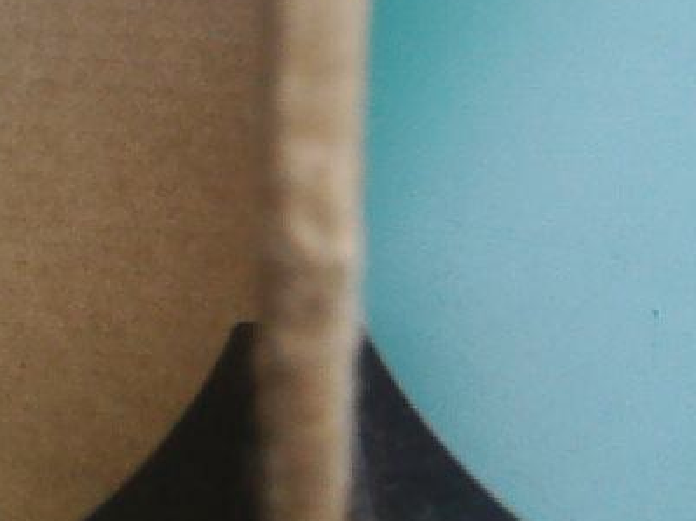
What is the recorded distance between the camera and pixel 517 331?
14.93 inches

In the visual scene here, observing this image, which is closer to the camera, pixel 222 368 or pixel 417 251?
pixel 222 368

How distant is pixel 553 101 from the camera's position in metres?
0.408

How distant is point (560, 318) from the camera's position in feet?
1.244

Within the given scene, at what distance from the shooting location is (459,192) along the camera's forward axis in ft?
1.311

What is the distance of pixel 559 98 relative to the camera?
409 millimetres

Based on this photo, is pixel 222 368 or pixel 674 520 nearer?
pixel 222 368

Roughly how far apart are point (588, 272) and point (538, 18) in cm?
13.0

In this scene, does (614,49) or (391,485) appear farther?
(614,49)

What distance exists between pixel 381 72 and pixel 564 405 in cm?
17.5

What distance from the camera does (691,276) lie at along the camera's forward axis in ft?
1.246

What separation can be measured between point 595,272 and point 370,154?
0.113 metres

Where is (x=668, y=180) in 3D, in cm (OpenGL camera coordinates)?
(14.1, 3.6, -39.2)

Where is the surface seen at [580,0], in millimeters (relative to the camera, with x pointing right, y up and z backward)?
(114, 128, -422)

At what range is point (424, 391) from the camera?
1.232 ft

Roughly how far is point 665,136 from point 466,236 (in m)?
0.101

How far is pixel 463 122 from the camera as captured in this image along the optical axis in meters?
0.409

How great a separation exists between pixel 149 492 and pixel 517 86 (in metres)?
0.363

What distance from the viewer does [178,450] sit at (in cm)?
8.7

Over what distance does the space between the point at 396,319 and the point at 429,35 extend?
14.5 centimetres

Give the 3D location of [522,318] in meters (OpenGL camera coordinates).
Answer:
(0.074, -0.024, -0.381)
